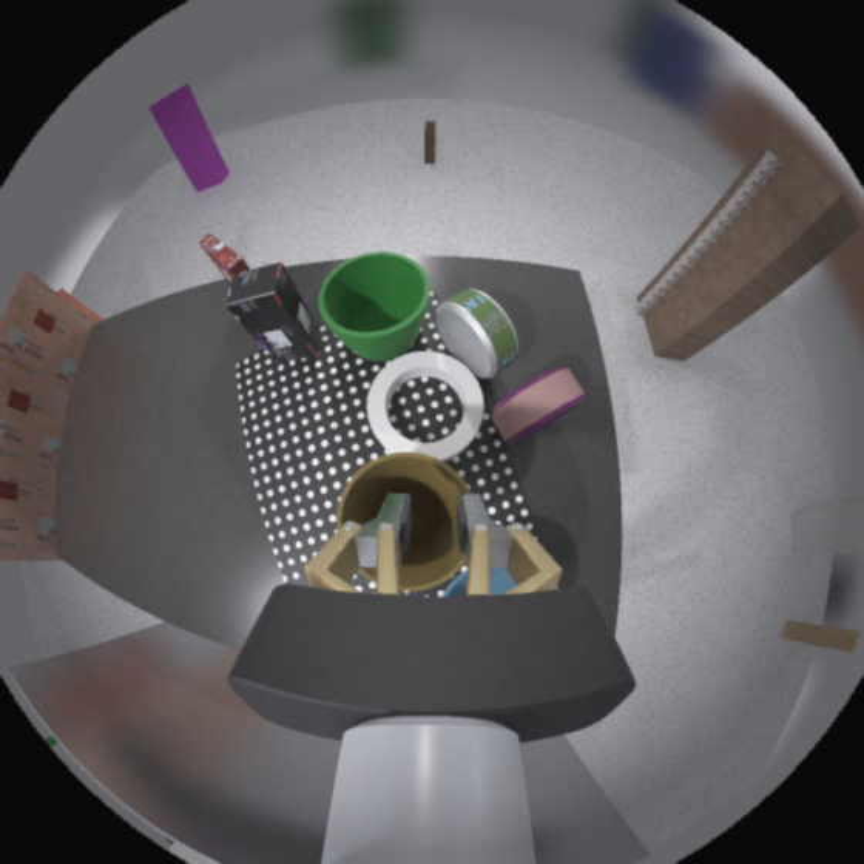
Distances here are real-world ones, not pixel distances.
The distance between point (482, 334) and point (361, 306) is 6.4 inches.
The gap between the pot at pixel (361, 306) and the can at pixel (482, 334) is 0.4 inches.
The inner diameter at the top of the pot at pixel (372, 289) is 3.8 inches.
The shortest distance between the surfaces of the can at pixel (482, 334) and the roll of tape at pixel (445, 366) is 0.2 inches.
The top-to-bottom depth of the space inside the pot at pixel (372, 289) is 2.7 inches.
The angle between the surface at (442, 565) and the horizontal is 83 deg.
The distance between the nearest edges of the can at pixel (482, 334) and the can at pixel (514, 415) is 1.1 inches.
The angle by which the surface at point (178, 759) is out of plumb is 0 deg.
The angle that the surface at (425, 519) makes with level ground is 0 deg.
